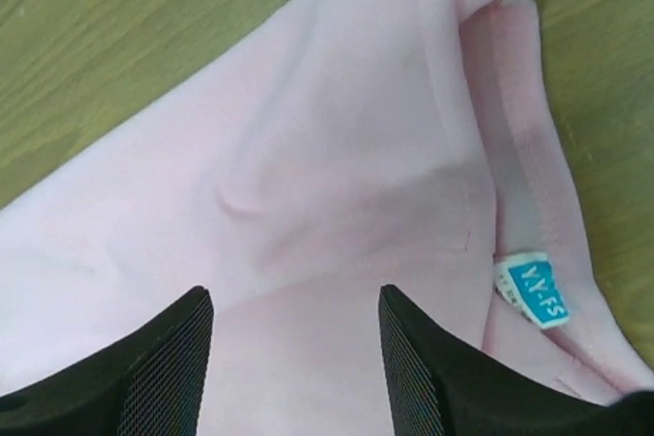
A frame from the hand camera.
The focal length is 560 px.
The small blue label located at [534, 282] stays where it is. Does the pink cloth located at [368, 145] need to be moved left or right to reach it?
right
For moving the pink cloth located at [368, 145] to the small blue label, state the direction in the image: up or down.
down
